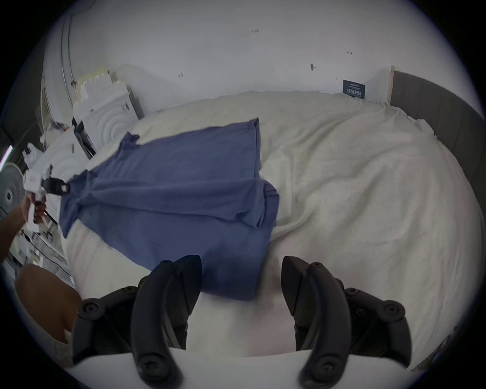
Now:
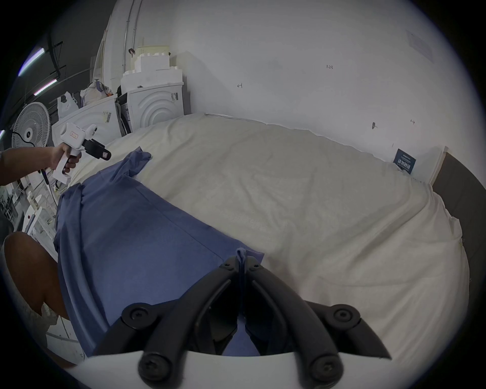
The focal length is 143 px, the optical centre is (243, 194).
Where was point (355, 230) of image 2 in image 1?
[293, 130]
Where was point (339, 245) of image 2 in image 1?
[279, 140]
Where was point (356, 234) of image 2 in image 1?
[295, 131]
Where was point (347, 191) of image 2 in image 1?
[285, 113]
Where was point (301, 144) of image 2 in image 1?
[244, 100]
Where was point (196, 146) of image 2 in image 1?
[155, 132]
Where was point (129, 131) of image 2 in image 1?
[94, 153]
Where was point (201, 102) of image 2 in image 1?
[151, 103]
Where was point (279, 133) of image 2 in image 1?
[224, 99]
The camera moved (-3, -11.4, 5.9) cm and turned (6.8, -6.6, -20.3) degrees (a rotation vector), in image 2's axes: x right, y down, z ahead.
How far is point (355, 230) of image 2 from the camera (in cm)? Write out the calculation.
Same point in image 1: (293, 130)
Lens distortion: too large to triangulate
Depth by eye ≈ 19.6 cm
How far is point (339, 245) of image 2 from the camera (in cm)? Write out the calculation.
Same point in image 1: (279, 140)
Lens distortion: too large to triangulate
Depth by eye ≈ 17.8 cm
